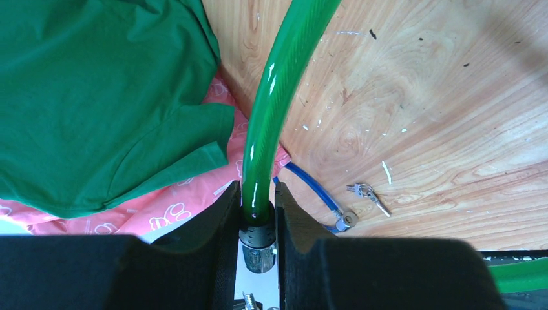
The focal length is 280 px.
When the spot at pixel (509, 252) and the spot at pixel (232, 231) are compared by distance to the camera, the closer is the spot at pixel (232, 231).
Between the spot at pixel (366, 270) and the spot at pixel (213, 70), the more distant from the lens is the spot at pixel (213, 70).
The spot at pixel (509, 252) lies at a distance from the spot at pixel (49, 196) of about 53.1 cm.
